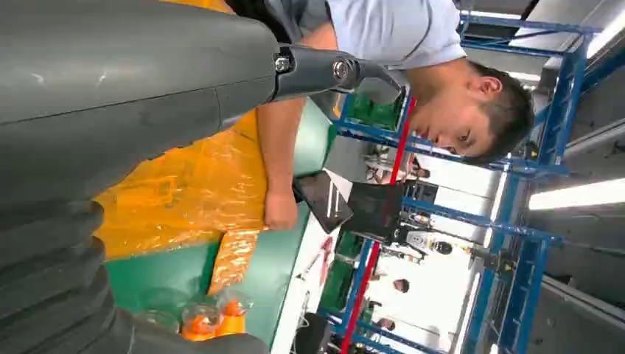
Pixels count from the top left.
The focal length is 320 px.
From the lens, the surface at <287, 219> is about 64.4 cm away.
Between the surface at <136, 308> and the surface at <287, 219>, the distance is 31.2 cm.
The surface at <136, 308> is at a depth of 39.1 cm.
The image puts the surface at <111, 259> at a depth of 33.6 cm.
